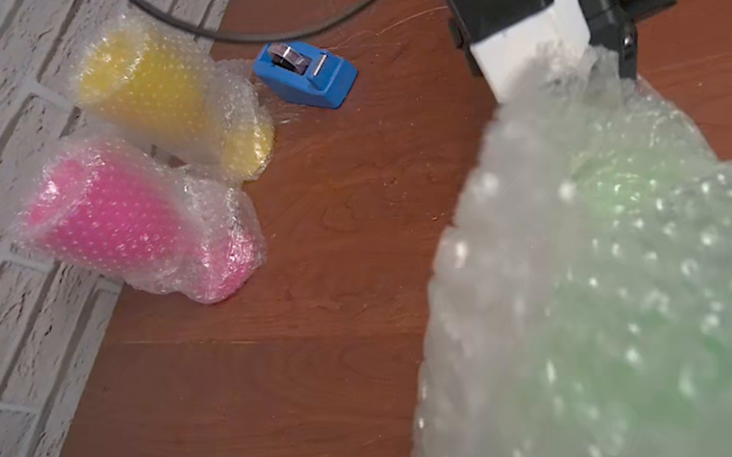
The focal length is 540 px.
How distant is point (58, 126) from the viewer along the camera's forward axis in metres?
0.746

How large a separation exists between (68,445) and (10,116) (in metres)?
0.336

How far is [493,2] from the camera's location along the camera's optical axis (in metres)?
0.159

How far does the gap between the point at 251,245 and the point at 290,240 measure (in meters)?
0.041

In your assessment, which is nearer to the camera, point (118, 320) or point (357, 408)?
point (357, 408)

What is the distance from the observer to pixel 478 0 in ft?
0.528

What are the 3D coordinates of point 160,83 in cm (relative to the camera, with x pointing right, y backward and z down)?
(-18.4, -57.2, -13.1)

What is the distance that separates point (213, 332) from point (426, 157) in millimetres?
268

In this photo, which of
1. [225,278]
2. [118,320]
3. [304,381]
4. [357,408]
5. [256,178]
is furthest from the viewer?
[118,320]

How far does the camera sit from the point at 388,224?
512 mm

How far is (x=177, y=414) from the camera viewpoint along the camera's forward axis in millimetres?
593

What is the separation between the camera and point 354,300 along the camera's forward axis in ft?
1.657

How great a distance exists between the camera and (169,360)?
2.061 feet

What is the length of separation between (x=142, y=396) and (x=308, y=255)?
0.710 feet

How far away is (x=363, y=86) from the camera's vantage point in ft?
1.990

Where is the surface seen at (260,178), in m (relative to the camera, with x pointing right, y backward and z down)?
(-0.108, -0.653, -0.054)

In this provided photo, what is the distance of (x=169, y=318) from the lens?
25.77 inches

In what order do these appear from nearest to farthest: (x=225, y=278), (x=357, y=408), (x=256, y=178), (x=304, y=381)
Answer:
(x=357, y=408) → (x=304, y=381) → (x=225, y=278) → (x=256, y=178)

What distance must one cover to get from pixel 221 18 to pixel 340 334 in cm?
57.5

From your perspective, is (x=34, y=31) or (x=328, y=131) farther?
(x=34, y=31)

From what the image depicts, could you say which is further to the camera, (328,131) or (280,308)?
(328,131)

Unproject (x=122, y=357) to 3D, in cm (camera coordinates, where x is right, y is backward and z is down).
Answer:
(-24.4, -68.2, 12.3)

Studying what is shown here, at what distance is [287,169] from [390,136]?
0.134m
